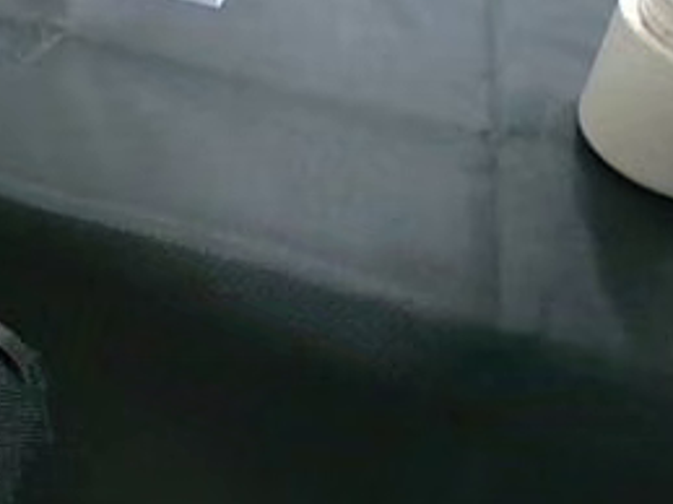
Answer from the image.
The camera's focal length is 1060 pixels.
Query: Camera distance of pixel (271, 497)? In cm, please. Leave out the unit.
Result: 22.7
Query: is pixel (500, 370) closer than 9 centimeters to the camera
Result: nope
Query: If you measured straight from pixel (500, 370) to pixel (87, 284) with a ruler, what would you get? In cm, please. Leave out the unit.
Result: 8.3
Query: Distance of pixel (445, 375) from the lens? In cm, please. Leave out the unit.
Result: 20.4
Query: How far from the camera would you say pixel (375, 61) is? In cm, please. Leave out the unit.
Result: 26.6
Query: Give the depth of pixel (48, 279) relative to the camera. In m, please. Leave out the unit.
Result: 0.207
